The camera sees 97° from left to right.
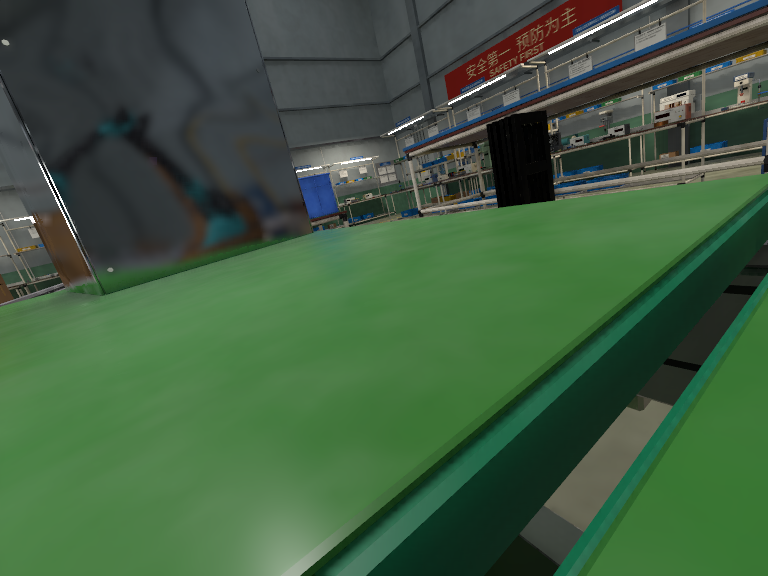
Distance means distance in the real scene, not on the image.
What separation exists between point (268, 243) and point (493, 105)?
34.198 ft

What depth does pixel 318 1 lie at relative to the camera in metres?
10.63

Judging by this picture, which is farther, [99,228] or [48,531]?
[99,228]

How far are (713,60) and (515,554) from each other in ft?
7.83

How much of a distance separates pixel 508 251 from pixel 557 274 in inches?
1.89

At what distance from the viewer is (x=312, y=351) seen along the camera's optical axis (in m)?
0.10

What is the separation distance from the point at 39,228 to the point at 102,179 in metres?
0.37

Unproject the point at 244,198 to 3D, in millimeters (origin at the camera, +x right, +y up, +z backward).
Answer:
(-242, 155, -587)

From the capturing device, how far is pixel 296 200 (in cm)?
66.4

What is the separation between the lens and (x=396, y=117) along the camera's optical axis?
12.39m

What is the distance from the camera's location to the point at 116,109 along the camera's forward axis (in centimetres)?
45.7

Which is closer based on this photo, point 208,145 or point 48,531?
point 48,531

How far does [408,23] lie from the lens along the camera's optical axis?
34.678ft

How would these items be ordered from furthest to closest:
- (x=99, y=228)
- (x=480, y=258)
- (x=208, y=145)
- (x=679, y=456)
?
(x=208, y=145) > (x=99, y=228) > (x=480, y=258) > (x=679, y=456)

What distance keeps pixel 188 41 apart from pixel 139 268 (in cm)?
35.8

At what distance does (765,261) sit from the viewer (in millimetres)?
176

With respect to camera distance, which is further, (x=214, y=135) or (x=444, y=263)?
(x=214, y=135)

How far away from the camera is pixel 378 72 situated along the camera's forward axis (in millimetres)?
12046

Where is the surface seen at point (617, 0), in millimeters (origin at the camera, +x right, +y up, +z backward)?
(4430, 5455, -6413)

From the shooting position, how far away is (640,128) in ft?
14.36

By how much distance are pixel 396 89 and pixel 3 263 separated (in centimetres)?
1176.7

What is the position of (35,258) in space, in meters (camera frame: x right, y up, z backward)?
(-7.831, 0.663, -7.596)

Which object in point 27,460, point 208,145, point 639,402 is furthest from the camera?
point 208,145
